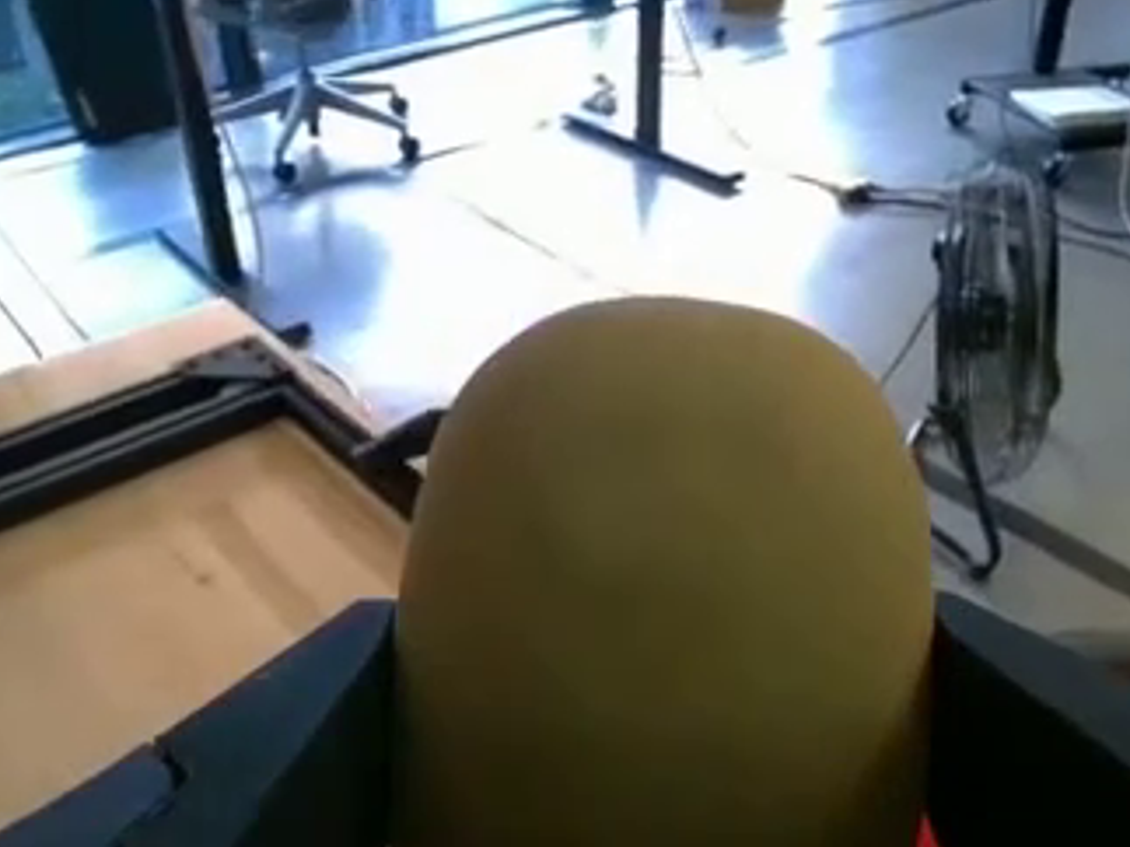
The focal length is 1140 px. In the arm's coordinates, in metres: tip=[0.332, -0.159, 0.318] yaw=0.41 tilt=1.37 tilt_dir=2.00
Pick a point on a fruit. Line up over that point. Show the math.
Fruit: pixel (662, 652)
Going straight down, the gripper lands at: (670, 635)
Gap right in the picture ≈ -0.003 m
Gap up in the picture ≈ -0.019 m
Picture right, in the arm's axes = (cos(yaw), sin(yaw)) = (cos(0.41), sin(0.41)) = (0.917, 0.399)
Picture up, in the arm's axes = (-sin(yaw), cos(yaw)) = (-0.399, 0.917)
Move = gap right · picture right + gap up · picture up = -0.003 · (0.917, 0.399) + (-0.019) · (-0.399, 0.917) = (0.005, -0.019) m
Goal = tip + move = (0.332, -0.159) + (0.005, -0.019) = (0.337, -0.178) m
Distance to move = √(0.005² + (-0.019)²) = 0.01965 m
Lined up before the move (within 0.02 m)? 0.01965 < 0.02, so yes
